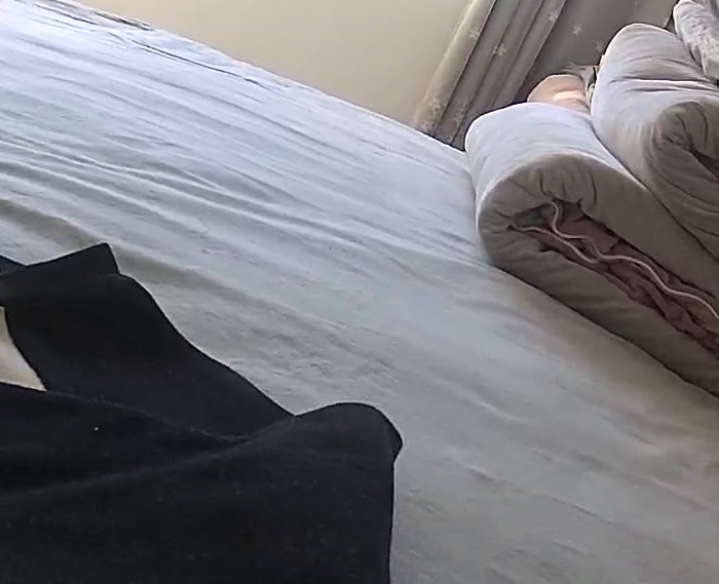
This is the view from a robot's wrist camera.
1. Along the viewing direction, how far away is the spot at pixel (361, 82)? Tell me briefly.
Maybe 236 centimeters.
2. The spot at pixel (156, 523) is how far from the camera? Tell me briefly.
About 14 centimeters.
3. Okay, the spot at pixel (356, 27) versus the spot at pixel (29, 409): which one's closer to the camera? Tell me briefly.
The spot at pixel (29, 409), I think.
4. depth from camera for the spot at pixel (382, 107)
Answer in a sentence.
Its depth is about 238 centimeters.
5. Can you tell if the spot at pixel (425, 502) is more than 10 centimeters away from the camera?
yep
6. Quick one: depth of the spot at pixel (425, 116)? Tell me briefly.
Looks like 224 centimeters.
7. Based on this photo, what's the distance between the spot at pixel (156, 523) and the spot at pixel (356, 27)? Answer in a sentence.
The distance is about 236 centimeters.
